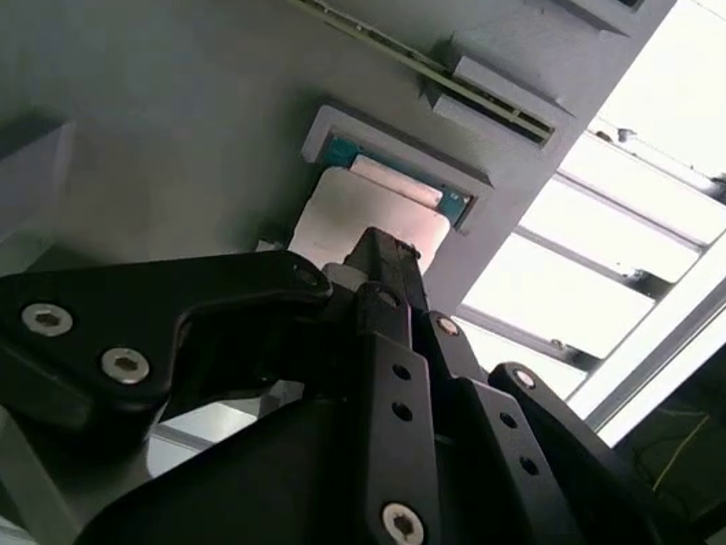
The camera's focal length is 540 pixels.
**Question:** The point at (608,382) or the point at (203,293), which one's closer? Use a full sentence.
**Answer:** Depth-wise, of the point at (203,293) and the point at (608,382), the nearer is the point at (203,293).

**Question:** How far away from the viewer does the point at (666,177) sit? Use a full sentence.
**Answer:** The distance from the camera to the point at (666,177) comes out to 18.2 centimetres.

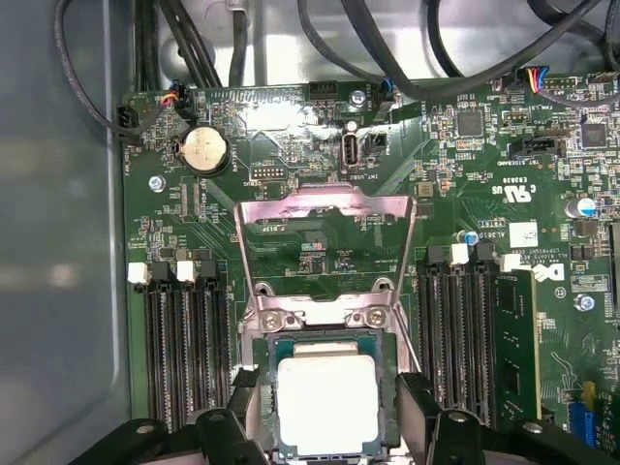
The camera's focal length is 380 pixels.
**Question:** How far away from the viewer does the point at (586,287) sit? Use a full sentence.
**Answer:** The distance from the camera to the point at (586,287) comes out to 17.9 centimetres.

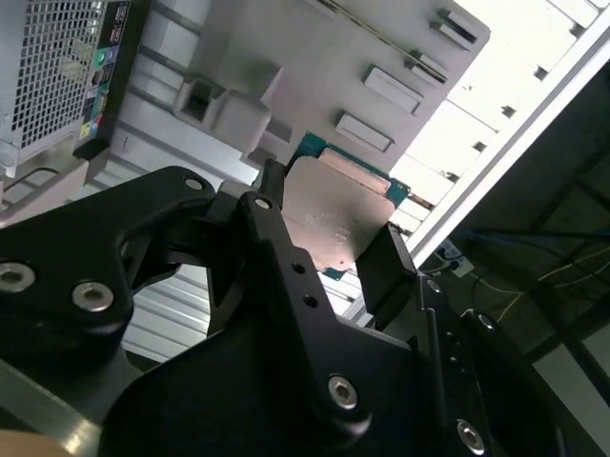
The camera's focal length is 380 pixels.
**Question:** How far away from the viewer does the point at (473,214) sit? Use a full sentence.
**Answer:** The distance from the camera to the point at (473,214) comes out to 130.6 centimetres.

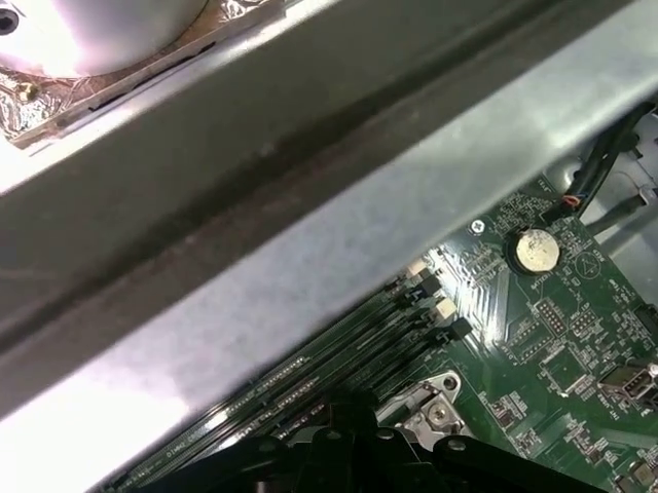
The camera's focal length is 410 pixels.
**Question:** How far away from the viewer does the point at (35,20) sit? Use a full sentence.
**Answer:** The distance from the camera to the point at (35,20) comes out to 18.2 centimetres.

